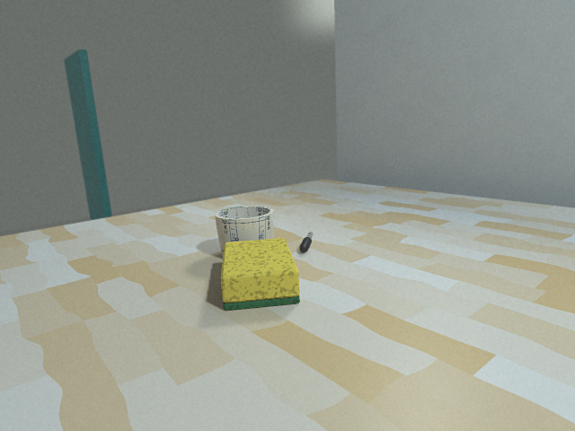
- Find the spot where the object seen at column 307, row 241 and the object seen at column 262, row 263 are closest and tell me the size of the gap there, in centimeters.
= 3.4
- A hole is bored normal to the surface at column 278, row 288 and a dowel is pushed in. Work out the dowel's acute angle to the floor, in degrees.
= 0
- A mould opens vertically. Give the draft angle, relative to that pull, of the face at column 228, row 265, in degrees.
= 88
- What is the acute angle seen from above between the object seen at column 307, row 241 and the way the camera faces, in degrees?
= 12
